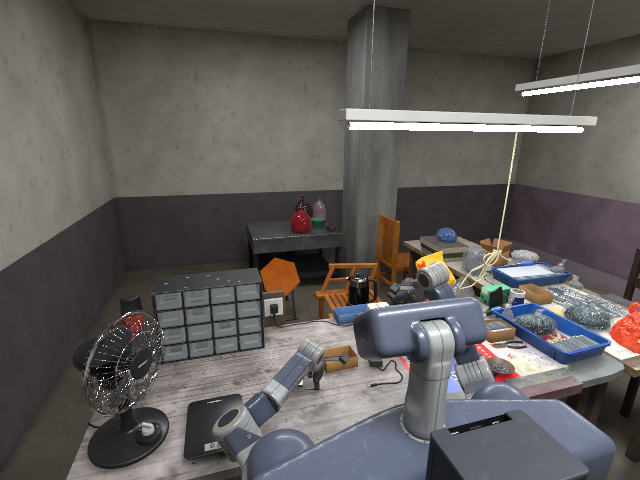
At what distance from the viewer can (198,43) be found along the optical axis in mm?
3830

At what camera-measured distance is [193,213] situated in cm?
430.3

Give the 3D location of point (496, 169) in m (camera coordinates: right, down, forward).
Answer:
(2.727, -1.089, 5.409)

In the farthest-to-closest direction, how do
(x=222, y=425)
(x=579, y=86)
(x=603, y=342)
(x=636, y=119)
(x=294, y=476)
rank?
(x=636, y=119) → (x=579, y=86) → (x=603, y=342) → (x=222, y=425) → (x=294, y=476)

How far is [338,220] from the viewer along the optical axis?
4882mm

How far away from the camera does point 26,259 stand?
2096 millimetres

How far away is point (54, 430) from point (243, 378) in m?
1.505

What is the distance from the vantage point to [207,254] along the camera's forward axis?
4.491m

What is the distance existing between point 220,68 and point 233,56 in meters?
0.201

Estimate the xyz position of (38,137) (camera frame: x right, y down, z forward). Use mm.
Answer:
(-1903, -693, 2367)

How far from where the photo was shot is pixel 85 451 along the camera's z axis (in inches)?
38.44

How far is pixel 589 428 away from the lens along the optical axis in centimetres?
53.8

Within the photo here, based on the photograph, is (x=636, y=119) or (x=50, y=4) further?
(x=636, y=119)

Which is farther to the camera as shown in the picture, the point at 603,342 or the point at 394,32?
the point at 394,32

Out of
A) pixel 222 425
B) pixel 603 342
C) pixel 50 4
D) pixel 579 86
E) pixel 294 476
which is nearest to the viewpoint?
pixel 294 476

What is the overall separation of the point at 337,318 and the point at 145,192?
336.8 cm

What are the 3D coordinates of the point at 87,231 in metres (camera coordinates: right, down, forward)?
(-2.062, -0.075, 3.106)

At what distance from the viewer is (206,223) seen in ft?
14.371

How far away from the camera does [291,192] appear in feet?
15.028

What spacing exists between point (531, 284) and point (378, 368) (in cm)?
119.6

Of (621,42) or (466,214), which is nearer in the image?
(621,42)

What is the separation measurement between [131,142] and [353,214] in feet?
8.529

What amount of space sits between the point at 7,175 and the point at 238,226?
2633 millimetres
